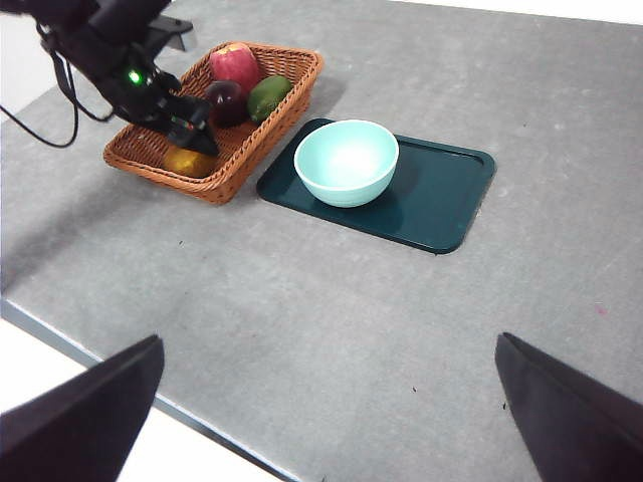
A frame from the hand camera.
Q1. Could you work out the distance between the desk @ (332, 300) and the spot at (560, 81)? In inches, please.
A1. approx 18.1 inches

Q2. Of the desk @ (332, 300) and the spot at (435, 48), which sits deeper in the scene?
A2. The spot at (435, 48) sits farther back.

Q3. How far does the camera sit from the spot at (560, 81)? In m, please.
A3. 0.638 meters, roughly.

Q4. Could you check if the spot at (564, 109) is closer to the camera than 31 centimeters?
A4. No

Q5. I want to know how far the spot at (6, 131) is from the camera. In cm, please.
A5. Its depth is about 76.2 centimeters.

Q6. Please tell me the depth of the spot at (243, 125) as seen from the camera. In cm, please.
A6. Maybe 66.0 centimeters.

